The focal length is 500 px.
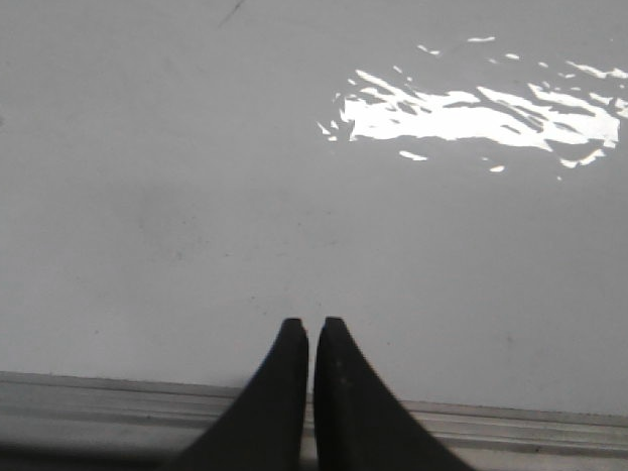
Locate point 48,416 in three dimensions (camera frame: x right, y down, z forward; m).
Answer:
(-0.083, 0.056, 0.160)

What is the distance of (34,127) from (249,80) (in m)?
0.08

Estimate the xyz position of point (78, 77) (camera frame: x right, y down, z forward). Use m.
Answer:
(-0.089, -0.060, 0.188)

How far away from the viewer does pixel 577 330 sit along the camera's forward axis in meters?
0.17

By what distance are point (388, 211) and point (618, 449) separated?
10.5 centimetres

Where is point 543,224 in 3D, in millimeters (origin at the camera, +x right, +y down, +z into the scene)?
(81, -4, 176)

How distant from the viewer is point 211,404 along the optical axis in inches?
6.55

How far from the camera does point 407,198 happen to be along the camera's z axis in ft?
0.59

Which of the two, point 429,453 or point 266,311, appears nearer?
point 429,453

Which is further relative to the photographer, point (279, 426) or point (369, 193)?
point (369, 193)

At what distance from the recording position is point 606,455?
0.530 ft

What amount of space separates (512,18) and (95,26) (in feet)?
0.52

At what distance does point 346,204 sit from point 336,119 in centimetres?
3.2

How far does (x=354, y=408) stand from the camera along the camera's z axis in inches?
3.08

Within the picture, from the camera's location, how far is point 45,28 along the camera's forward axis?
0.19m

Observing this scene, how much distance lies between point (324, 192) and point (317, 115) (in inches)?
1.15

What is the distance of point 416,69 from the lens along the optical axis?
7.28 inches

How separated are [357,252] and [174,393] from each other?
78mm

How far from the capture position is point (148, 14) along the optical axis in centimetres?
19.0

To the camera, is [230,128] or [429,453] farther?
[230,128]

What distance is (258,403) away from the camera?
3.10 inches
